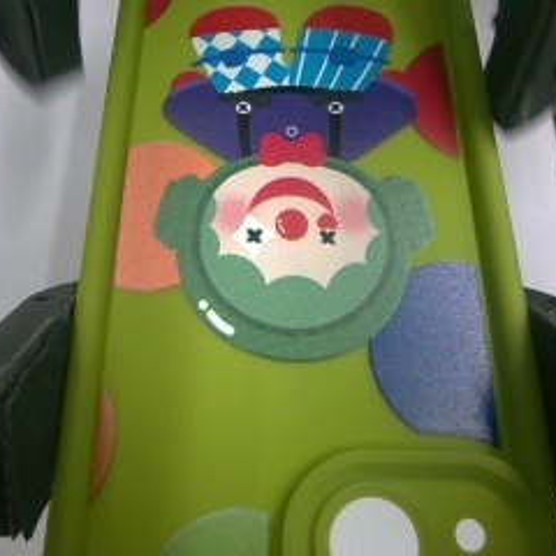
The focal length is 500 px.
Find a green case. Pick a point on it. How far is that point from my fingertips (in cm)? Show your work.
Where the fingertips would meet: pixel (288, 306), depth ≈ 11.2 cm
Green case: pixel (302, 413), depth ≈ 6.5 cm
Forward = object depth - fingertip depth = 6.5 - 11.2 = -4.7 cm
Right of the fingertips ≈ -0.3 cm
Down from the fingertips ≈ 1.1 cm
Straight-line distance = √(forward² + right² + down²) = √((-4.7)² + (-0.3)² + 1.1²) = 4.8 cm
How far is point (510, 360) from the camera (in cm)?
6.6
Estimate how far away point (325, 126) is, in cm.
7.9
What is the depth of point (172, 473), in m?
0.063
